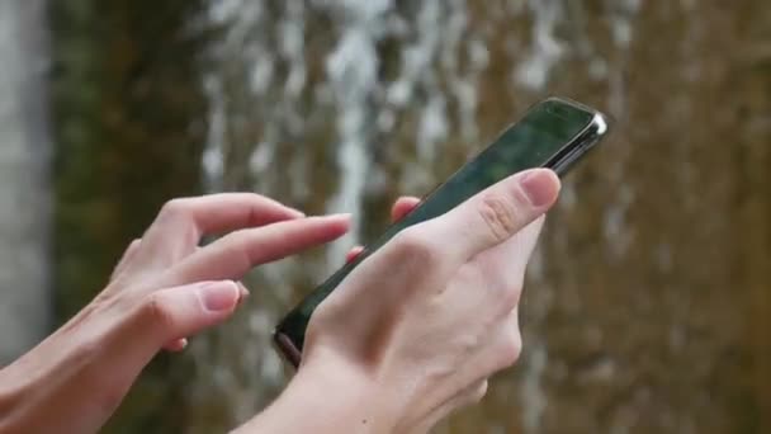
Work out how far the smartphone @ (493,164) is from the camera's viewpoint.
59.5 cm
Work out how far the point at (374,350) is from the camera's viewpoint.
50.7 cm
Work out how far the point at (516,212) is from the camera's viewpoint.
52.1 cm
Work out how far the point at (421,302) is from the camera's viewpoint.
50.7 cm
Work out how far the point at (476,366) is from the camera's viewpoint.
52.6 cm
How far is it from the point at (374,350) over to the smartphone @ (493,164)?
11.6 cm
